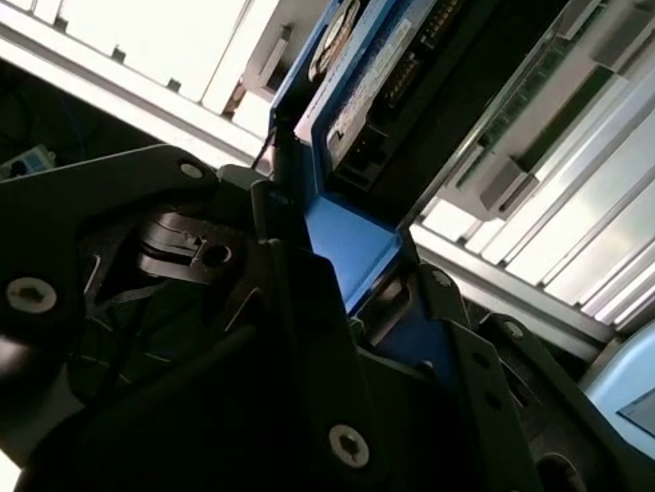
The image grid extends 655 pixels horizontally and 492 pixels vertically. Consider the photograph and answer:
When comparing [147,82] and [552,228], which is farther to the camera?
[552,228]

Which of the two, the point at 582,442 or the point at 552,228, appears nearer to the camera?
the point at 582,442

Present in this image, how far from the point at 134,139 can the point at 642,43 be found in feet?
3.64

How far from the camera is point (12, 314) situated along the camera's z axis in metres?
0.06

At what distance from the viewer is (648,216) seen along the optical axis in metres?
0.41

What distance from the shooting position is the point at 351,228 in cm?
12.9

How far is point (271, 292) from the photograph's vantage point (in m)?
0.09

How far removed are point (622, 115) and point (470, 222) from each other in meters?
0.12

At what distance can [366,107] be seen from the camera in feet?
0.42

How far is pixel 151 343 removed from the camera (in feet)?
4.68

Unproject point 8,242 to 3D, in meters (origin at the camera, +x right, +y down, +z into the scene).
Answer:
(-0.044, -0.001, 0.070)

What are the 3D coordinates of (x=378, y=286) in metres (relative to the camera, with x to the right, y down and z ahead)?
(0.013, 0.010, 0.137)

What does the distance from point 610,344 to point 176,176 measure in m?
0.44

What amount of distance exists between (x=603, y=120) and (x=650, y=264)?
13.3 centimetres

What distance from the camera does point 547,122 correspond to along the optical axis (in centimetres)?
35.4

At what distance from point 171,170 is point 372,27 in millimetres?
73

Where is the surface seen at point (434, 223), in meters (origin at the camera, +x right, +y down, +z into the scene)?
(0.079, -0.017, 0.402)

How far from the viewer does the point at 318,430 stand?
65mm

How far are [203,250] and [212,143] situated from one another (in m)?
0.27

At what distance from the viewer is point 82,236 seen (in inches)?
3.13

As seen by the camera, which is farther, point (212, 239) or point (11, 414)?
point (212, 239)

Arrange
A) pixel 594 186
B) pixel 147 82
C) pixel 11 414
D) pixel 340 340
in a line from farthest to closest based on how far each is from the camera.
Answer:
pixel 594 186
pixel 147 82
pixel 340 340
pixel 11 414

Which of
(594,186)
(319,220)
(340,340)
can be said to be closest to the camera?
(340,340)
